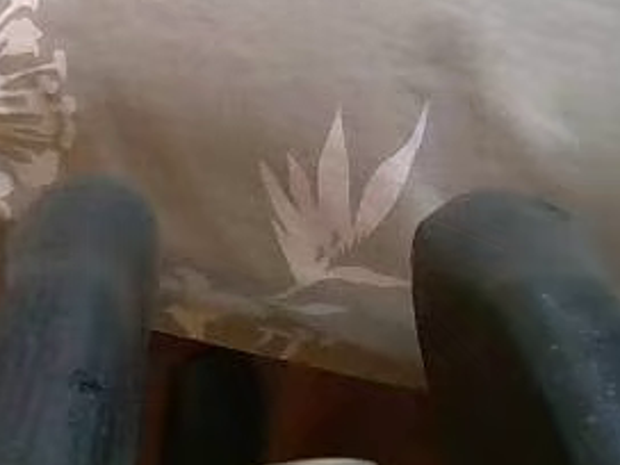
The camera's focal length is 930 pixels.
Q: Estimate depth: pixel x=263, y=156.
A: Looks like 9.8in.
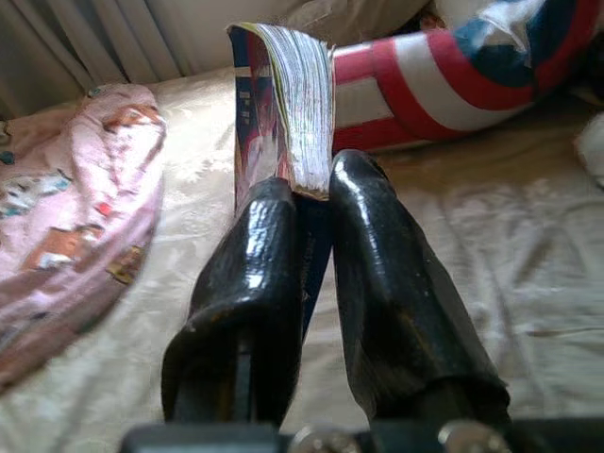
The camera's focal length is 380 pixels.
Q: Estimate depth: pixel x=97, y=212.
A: Looks like 28.9in.
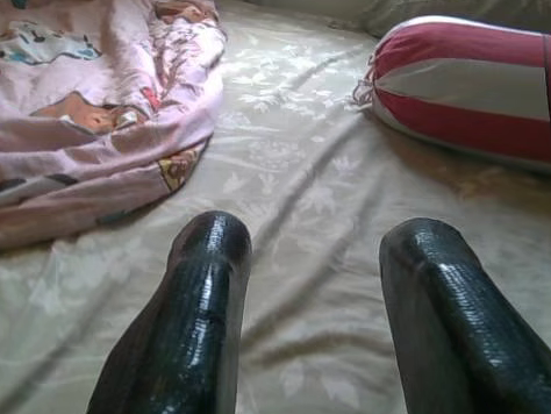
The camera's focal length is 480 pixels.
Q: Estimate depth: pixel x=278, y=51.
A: Looks like 40.8in.
